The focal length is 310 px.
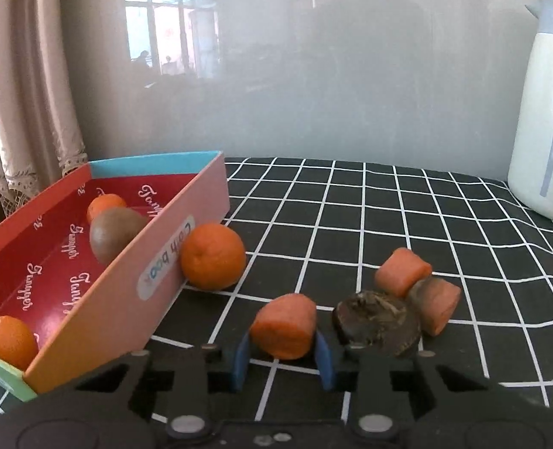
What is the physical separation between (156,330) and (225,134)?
36.0 cm

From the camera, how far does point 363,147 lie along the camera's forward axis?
42.4 centimetres

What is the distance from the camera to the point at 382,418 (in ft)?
0.17

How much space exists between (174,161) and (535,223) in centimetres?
38.0

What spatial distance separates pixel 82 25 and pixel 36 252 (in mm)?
479

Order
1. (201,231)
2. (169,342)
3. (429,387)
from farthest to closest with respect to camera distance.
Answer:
1. (201,231)
2. (169,342)
3. (429,387)

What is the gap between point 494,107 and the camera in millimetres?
336

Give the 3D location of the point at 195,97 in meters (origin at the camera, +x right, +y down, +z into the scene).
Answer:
(-0.126, -0.201, 0.459)

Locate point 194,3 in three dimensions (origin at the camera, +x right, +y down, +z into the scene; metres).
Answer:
(-0.124, -0.339, 0.385)

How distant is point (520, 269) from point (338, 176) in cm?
22.7

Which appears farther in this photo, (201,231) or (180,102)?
(180,102)

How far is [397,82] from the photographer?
36.9cm

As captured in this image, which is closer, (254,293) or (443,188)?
(254,293)

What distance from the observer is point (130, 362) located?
0.08 m

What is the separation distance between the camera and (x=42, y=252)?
247 mm

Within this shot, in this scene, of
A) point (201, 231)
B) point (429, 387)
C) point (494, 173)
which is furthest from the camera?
point (494, 173)

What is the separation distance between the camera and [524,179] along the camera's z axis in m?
0.28

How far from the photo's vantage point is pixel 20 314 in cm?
18.5

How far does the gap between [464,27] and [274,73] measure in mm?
271

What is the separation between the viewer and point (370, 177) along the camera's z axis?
1.189 ft

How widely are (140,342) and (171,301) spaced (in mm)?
39

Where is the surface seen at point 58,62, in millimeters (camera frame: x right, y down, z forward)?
(-393, -307, 422)

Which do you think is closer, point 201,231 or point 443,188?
point 201,231
